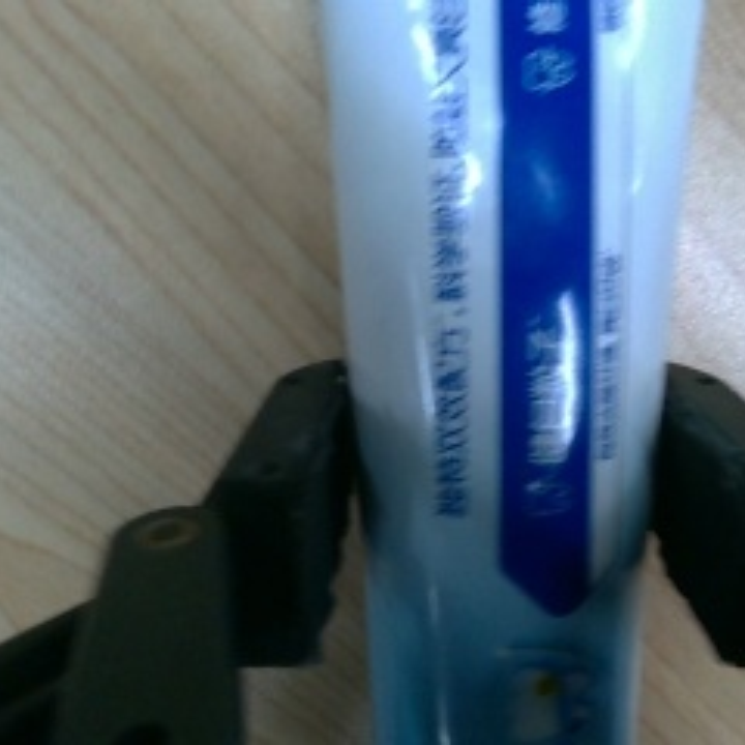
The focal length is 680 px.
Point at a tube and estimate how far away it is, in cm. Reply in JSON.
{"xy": [507, 280], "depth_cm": 6.5}
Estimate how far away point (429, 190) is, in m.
0.06
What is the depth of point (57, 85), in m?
0.10
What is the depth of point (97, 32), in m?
0.10
